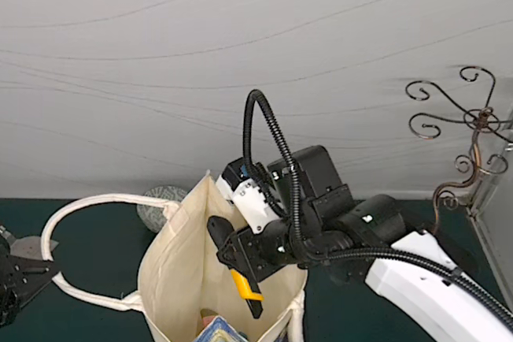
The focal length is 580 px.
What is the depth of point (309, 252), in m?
0.603
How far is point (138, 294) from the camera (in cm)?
73.5
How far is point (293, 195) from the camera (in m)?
0.609
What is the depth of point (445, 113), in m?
0.929
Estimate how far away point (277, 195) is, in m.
0.629
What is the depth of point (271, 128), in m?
0.594
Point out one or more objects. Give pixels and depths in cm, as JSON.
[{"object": "copper jewelry stand black base", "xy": [486, 118], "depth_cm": 91.2}]
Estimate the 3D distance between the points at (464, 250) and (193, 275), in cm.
57.3
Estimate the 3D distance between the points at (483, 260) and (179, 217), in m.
0.691
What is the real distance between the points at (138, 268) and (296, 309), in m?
0.214
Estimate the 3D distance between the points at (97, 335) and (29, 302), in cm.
9.7
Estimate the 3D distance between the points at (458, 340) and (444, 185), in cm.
61.2
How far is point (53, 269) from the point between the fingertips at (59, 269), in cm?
1.2
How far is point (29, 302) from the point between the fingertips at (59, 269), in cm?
6.4
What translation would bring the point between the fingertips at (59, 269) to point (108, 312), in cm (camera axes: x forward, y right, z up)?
-4.2, 7.1, -5.3
